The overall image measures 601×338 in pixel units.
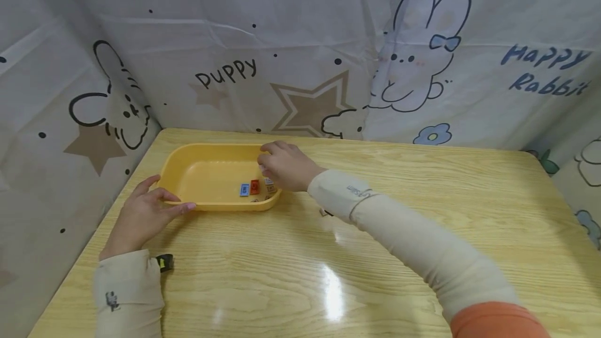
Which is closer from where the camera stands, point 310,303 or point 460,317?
point 460,317

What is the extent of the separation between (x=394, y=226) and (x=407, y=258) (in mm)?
40

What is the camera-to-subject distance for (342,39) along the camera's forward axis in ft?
1.366

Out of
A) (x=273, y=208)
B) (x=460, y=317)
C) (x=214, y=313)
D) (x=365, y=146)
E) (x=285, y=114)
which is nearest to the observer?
(x=460, y=317)

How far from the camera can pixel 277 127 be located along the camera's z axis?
608mm

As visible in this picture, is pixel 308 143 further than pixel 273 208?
Yes

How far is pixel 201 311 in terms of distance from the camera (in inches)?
15.01

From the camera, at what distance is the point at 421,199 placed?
53.1cm

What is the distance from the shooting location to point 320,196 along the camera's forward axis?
0.325 metres

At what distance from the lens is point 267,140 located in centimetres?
64.0

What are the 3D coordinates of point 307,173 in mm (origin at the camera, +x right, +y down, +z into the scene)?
(2, 8, 367)

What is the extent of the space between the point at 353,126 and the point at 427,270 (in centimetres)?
42.1

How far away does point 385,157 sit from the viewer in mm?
602

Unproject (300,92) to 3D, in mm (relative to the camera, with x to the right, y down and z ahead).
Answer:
(-12, -187, 509)

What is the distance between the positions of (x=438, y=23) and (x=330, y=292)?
55.0cm

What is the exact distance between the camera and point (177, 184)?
504 mm

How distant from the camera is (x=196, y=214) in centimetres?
48.2

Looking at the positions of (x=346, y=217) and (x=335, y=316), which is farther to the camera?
(x=335, y=316)

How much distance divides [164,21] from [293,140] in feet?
1.218

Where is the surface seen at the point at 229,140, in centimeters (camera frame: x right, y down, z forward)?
(-20.3, -8.4, 62.2)

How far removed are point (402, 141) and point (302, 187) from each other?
0.388m

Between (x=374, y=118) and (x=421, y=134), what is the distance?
140 mm

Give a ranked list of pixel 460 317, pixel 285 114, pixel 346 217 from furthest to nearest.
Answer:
pixel 285 114
pixel 346 217
pixel 460 317
